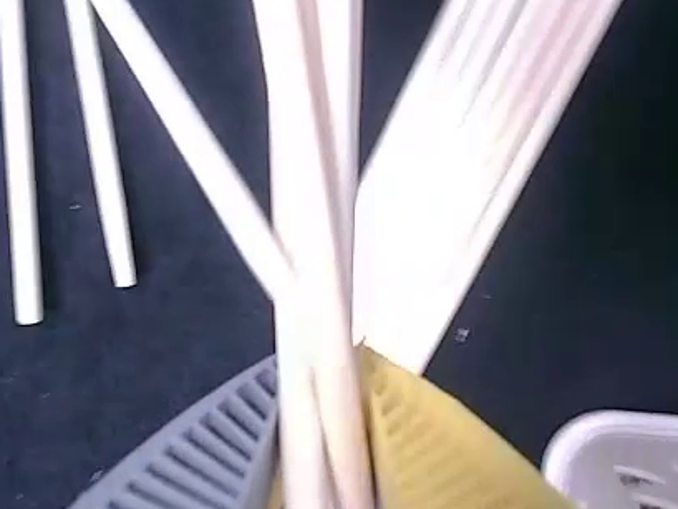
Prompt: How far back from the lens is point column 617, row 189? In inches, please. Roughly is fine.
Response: 8 inches or so.

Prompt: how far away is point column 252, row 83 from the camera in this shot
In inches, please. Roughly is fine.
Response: Approximately 8 inches.

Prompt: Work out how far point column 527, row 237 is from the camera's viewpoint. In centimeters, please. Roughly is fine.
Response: 21 centimeters.

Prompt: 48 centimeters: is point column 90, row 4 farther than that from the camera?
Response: no

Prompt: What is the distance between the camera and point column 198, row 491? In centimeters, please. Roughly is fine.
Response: 10 centimeters from the camera.

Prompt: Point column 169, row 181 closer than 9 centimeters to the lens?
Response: no

